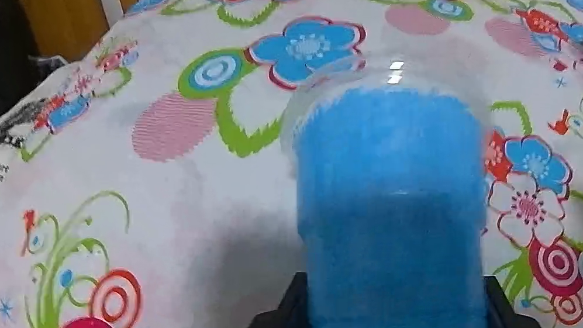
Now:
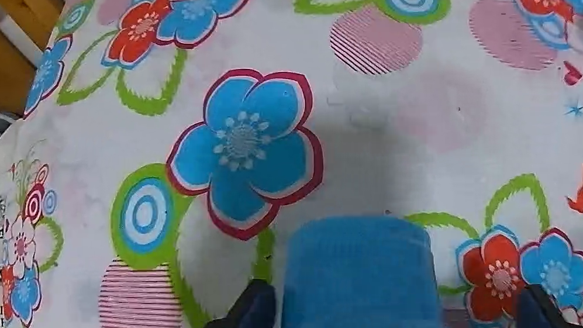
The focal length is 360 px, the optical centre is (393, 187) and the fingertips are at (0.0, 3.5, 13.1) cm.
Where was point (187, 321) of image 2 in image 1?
[218, 131]
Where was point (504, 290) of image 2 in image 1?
[490, 158]
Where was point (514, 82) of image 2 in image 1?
[514, 58]
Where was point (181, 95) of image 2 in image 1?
[268, 21]
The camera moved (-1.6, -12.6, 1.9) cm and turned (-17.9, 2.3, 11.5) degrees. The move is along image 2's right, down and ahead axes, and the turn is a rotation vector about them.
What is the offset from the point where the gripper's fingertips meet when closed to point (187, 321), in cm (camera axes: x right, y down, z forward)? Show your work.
In image 1: (218, 131)
Lens distortion: too large to triangulate
Depth by eye: about 14.0 cm
Right of the camera: about -9.6 cm
Down from the camera: about 6.3 cm
Offset = (right, down, depth) - fingertips = (-9.6, 6.3, 14.0) - (0.0, 3.5, 13.1) = (-9.6, 2.8, 0.9) cm
Would the fingertips close on that exact spot? no
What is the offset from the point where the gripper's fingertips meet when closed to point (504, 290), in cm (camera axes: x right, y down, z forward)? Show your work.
In image 1: (490, 158)
Lens distortion: small
With the camera's turn undone = (490, 158) rotated by (17.9, -2.3, -11.5) degrees = (462, 20)
Disparity in y = 20 - 290 = -270 px
Pixels from centre = 20 - 187 = -167 px
Depth = (focal length * move down - pixels from centre * move ahead) / disparity = (360 * (-12.6) - (-167) * 1.9) / (-270) = (-4536 - (-317.3)) / (-270) = -4218.7 / (-270) = 15.6 cm
Right of the camera: about 5.1 cm
Down from the camera: about 4.8 cm
Offset = (right, down, depth) - fingertips = (5.1, 4.8, 15.6) - (0.0, 3.5, 13.1) = (5.1, 1.3, 2.5) cm
Would the fingertips close on that exact spot? no
